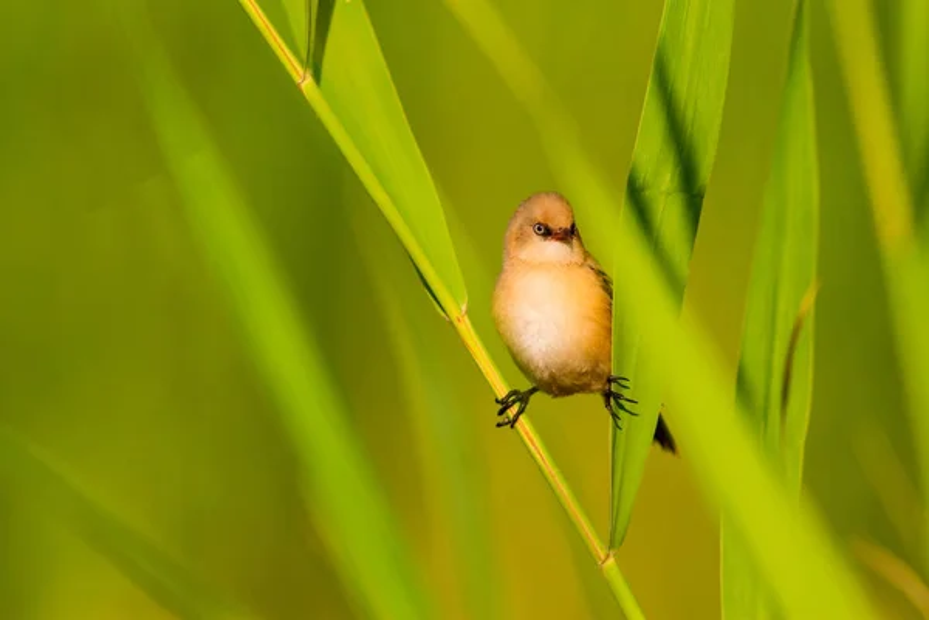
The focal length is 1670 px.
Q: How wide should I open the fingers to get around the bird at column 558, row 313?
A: 43 mm
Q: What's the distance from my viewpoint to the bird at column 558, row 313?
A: 618 mm
